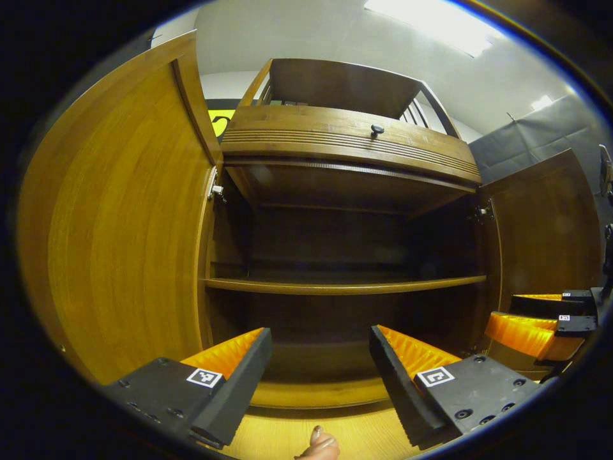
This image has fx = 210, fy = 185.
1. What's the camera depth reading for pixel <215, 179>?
286 mm
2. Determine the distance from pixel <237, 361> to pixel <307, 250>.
574 mm
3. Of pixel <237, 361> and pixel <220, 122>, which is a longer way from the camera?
pixel <220, 122>
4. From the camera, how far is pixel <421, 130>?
360 mm
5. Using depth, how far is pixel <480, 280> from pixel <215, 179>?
558 mm
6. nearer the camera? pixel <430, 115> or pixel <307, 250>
pixel <307, 250>
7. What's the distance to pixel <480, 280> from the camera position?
310 mm
